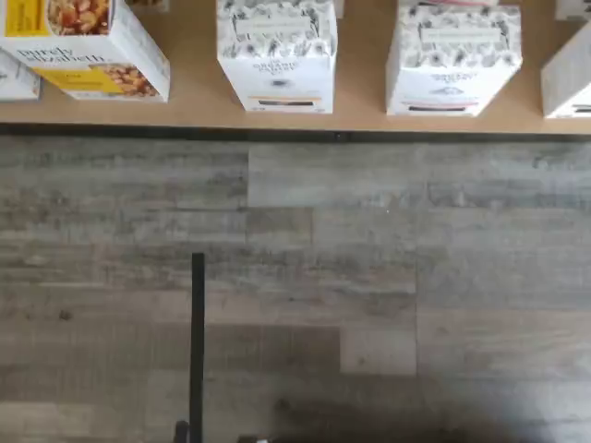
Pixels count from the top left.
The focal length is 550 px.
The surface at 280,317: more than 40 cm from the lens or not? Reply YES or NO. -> YES
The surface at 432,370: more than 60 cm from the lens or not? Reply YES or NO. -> YES
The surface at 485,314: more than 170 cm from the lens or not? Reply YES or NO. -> NO
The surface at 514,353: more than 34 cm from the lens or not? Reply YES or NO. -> YES
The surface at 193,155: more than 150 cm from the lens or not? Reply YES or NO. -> NO
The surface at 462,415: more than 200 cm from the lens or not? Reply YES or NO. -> NO
